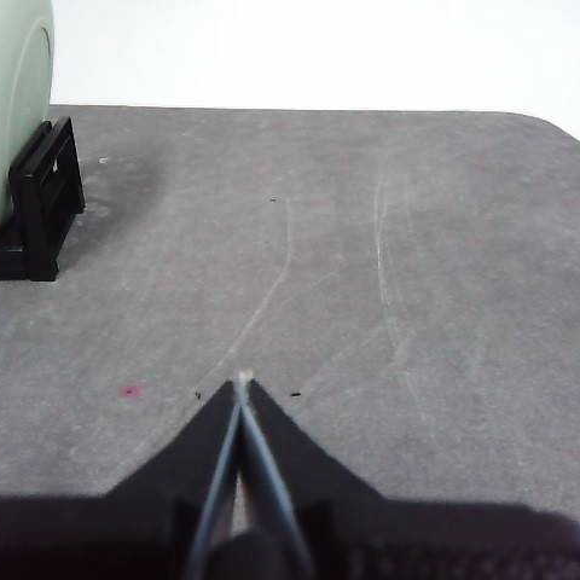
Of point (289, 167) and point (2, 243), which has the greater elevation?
point (2, 243)
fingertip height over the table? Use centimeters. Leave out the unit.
11.6
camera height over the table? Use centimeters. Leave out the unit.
21.3
